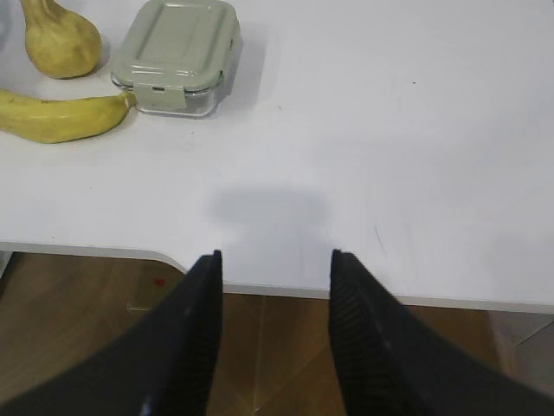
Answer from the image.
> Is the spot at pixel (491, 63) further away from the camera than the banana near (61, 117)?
yes
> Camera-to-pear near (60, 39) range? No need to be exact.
41cm
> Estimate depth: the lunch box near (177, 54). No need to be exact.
37cm
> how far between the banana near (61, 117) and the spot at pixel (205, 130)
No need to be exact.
12cm
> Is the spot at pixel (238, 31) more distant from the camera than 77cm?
no
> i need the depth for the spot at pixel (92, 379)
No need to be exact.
6cm
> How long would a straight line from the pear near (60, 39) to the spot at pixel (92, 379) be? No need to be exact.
43cm
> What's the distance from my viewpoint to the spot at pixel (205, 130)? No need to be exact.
40cm
